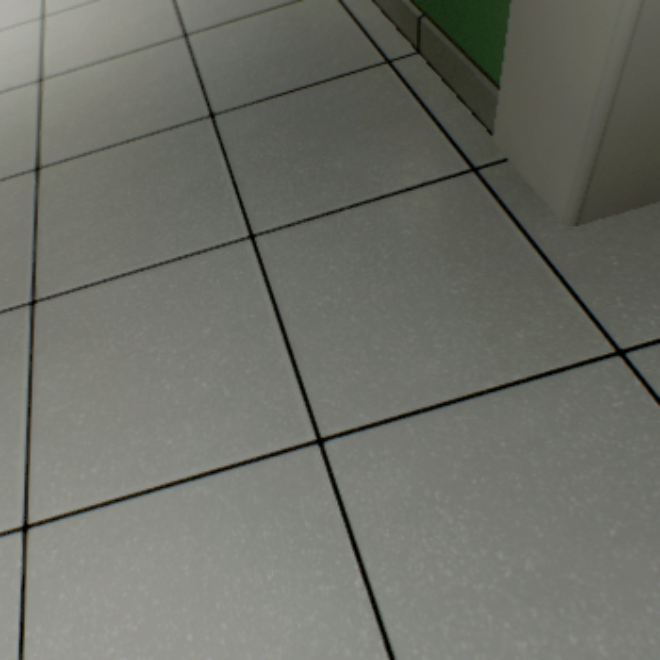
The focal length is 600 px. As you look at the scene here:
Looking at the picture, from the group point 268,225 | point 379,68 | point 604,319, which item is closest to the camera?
point 604,319

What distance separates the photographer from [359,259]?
48.2 inches

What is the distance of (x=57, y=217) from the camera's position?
139 cm

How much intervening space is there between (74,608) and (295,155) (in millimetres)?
1047

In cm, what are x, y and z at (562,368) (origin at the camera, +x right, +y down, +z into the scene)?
(36, 6, 105)

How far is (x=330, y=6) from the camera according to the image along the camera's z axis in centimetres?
186

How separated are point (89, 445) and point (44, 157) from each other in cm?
94

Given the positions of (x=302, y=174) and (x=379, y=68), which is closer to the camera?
(x=302, y=174)

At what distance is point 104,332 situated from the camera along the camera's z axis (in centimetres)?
117

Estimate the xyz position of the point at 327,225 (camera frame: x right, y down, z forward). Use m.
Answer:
(-0.01, -0.23, 1.29)

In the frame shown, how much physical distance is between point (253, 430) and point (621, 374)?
0.59 metres

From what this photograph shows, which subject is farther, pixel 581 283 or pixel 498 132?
pixel 498 132

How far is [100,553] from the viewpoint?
3.01 ft

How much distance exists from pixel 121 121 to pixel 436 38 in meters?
0.87

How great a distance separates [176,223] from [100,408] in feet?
1.57

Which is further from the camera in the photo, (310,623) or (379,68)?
(379,68)

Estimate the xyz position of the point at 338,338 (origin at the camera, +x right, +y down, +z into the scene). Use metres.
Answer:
(0.01, 0.01, 1.12)

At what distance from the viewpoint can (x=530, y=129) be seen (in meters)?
1.22

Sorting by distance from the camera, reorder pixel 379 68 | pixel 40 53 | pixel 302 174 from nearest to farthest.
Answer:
1. pixel 302 174
2. pixel 379 68
3. pixel 40 53

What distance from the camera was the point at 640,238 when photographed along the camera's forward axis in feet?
3.92

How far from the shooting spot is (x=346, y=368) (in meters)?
1.08

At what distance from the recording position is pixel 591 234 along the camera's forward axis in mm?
1210

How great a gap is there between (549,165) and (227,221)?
0.66 meters
